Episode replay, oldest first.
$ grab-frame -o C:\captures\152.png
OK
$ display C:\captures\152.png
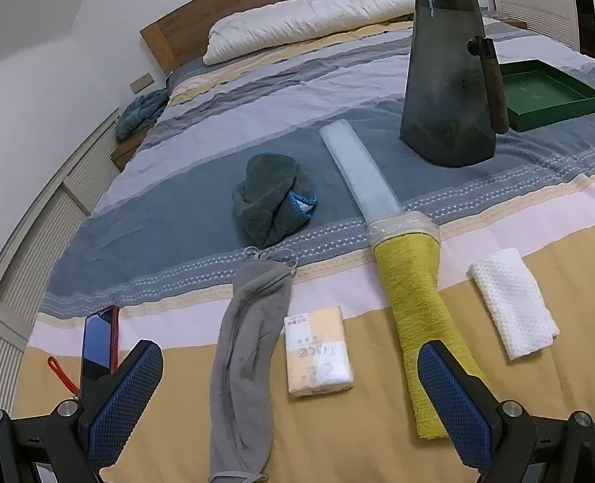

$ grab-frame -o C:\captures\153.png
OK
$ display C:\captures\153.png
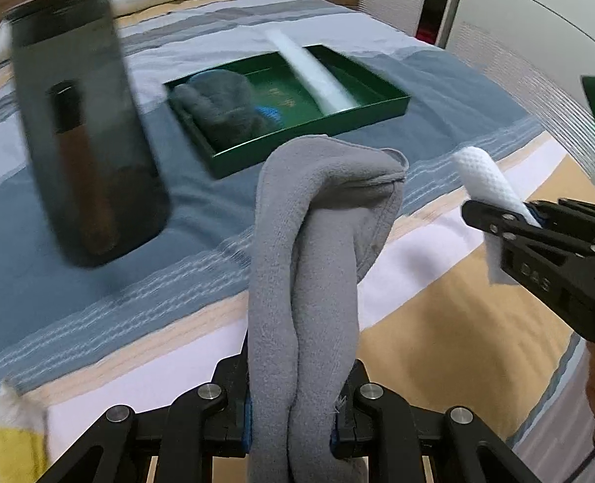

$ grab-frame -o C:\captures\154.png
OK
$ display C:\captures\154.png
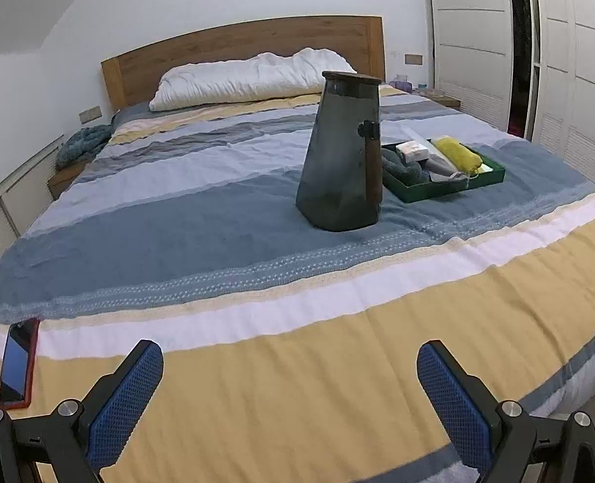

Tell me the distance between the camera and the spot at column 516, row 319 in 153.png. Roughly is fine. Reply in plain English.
Seen from the camera, the spot at column 516, row 319 in 153.png lies at a depth of 25 centimeters.
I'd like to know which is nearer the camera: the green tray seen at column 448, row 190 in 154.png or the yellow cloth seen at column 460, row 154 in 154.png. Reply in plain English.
Measured from the camera, the closer of the green tray seen at column 448, row 190 in 154.png and the yellow cloth seen at column 460, row 154 in 154.png is the green tray.
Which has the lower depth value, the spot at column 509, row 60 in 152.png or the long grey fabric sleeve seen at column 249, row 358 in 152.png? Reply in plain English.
Comparing the spot at column 509, row 60 in 152.png and the long grey fabric sleeve seen at column 249, row 358 in 152.png, the smaller distance from the camera belongs to the long grey fabric sleeve seen at column 249, row 358 in 152.png.
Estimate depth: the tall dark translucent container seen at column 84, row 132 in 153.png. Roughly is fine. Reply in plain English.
Along the camera's viewing axis, the tall dark translucent container seen at column 84, row 132 in 153.png is 15 centimeters out.
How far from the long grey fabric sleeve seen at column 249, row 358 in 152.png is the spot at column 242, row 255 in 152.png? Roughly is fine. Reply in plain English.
Taking depth into account, the spot at column 242, row 255 in 152.png and the long grey fabric sleeve seen at column 249, row 358 in 152.png are 16 centimeters apart.
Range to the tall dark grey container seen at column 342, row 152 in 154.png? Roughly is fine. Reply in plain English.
Judging by eye, the tall dark grey container seen at column 342, row 152 in 154.png is 42 centimeters from the camera.
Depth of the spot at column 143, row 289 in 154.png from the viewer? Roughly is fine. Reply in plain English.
Relative to the camera, the spot at column 143, row 289 in 154.png sits at a depth of 37 centimeters.
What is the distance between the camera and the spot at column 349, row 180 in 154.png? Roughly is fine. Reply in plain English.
The camera is separated from the spot at column 349, row 180 in 154.png by 43 centimeters.
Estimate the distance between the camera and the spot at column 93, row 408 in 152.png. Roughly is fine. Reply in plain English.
The distance from the camera to the spot at column 93, row 408 in 152.png is 6 centimeters.
